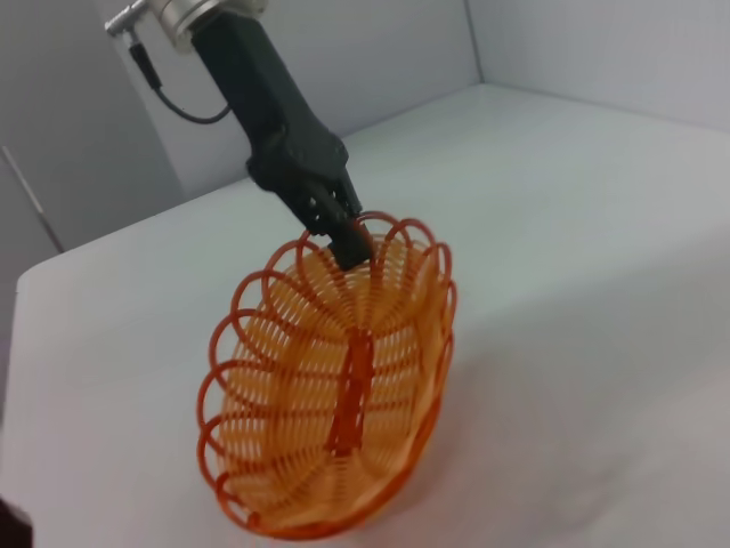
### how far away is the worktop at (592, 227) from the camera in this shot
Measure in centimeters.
Somewhere near 46.3 centimeters.

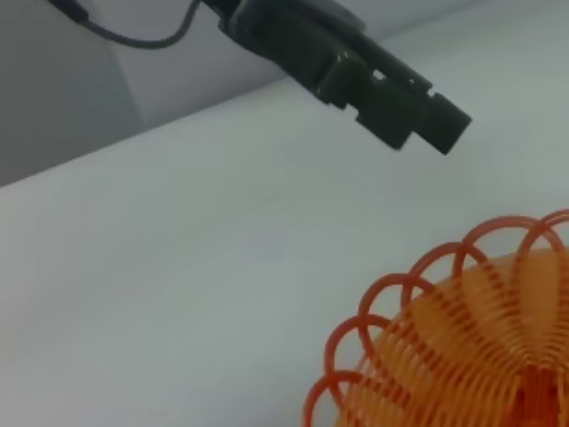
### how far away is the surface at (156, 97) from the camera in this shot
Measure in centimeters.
Somewhere near 84.9 centimeters.

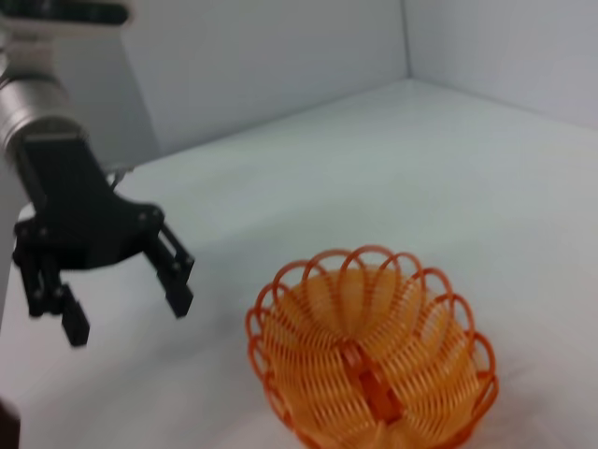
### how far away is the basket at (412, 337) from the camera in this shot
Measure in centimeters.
Somewhere near 33.2 centimeters.

